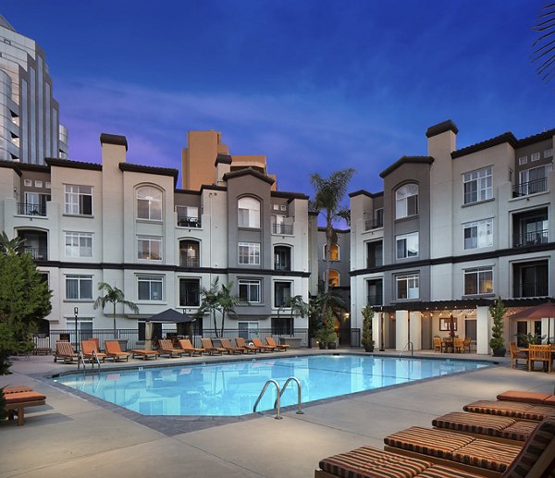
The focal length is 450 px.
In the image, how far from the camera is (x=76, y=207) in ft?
103

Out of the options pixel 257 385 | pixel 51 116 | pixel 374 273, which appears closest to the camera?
pixel 257 385

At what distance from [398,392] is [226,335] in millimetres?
22893

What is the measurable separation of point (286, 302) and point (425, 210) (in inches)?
489

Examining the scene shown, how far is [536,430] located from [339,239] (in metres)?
42.4

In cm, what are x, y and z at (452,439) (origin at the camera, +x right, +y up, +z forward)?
(210, -240, 540)

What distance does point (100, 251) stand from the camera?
31.6m

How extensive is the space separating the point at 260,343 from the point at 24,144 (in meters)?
49.8

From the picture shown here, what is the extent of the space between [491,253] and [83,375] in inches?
935

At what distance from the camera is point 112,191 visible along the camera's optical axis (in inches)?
1254

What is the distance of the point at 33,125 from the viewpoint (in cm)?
6494

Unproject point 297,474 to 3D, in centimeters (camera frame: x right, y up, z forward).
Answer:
(25, -295, 564)

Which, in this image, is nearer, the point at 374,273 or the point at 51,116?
the point at 374,273

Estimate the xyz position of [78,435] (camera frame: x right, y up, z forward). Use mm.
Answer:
(-3323, -3284, 7520)

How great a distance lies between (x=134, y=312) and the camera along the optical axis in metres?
30.9

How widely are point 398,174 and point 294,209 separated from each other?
353 inches

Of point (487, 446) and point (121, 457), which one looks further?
point (121, 457)

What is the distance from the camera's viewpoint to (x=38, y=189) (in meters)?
31.8

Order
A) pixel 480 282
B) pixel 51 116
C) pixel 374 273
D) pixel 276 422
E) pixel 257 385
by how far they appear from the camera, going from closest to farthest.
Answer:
1. pixel 276 422
2. pixel 257 385
3. pixel 480 282
4. pixel 374 273
5. pixel 51 116

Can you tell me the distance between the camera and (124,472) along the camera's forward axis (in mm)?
5684

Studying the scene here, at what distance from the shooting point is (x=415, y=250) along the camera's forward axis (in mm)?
32656

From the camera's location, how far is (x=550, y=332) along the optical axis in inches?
931

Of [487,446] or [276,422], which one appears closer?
[487,446]
